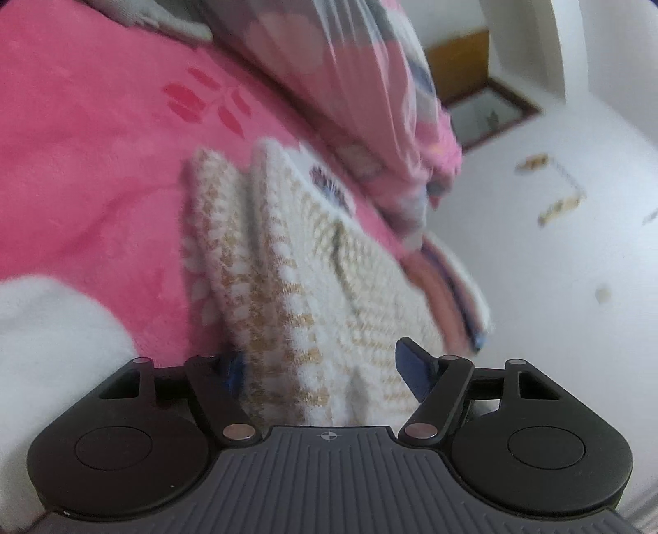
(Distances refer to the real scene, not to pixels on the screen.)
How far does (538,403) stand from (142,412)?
9.9 centimetres

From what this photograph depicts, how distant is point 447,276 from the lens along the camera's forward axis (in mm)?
686

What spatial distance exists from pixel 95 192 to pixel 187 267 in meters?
0.06

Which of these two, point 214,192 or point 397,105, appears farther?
point 397,105

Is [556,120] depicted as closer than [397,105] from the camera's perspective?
No

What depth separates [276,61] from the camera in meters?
0.36

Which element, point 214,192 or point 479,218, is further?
point 479,218

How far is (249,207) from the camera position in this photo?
0.16m

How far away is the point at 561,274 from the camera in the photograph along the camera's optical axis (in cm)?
127.2

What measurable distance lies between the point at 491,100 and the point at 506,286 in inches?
69.58

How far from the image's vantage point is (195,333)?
0.401 ft

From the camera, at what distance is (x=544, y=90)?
1.68 m

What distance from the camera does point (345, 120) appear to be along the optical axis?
49.4 centimetres

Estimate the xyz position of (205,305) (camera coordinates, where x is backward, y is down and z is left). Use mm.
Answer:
(-135, 14, 58)

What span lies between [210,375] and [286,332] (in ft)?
0.12

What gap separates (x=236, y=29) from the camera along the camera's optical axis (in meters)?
0.30

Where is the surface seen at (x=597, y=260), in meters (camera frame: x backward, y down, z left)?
(-1.172, -0.075, -1.393)

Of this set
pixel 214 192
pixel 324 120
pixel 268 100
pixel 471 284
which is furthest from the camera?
pixel 471 284

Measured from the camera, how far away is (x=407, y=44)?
1.252ft

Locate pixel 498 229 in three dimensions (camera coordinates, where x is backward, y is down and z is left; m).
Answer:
(-1.566, -0.261, -0.951)

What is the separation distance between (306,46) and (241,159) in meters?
0.22

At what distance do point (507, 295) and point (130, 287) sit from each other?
5.362ft

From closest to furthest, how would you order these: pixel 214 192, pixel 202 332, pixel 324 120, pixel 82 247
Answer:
pixel 82 247 → pixel 202 332 → pixel 214 192 → pixel 324 120
